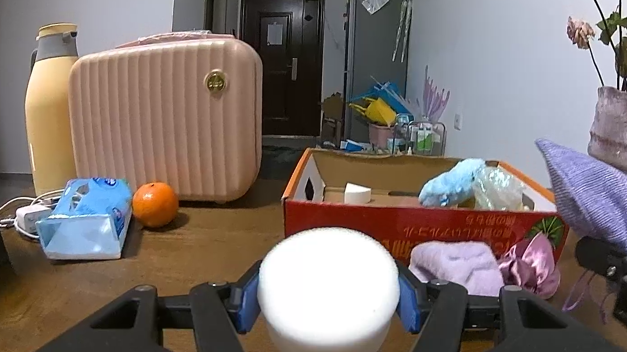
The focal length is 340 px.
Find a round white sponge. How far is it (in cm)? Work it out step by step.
Location: (327, 292)
Endpoints: (258, 293), (399, 293)
Size in pixels = 399 - 258 = 141 px
Physical size ≈ 5.2 cm
Depth = focal length × physical size / size in pixels = 340 × 5.2 / 141 = 12.5 cm
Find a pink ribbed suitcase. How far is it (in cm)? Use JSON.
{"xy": [168, 107], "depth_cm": 40.8}
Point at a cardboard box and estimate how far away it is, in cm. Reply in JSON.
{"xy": [395, 178], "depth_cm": 53.7}
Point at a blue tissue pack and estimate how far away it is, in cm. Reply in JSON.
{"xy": [87, 225], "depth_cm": 29.0}
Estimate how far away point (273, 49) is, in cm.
436.5
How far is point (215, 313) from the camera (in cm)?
8.4
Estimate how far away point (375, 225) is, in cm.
31.9
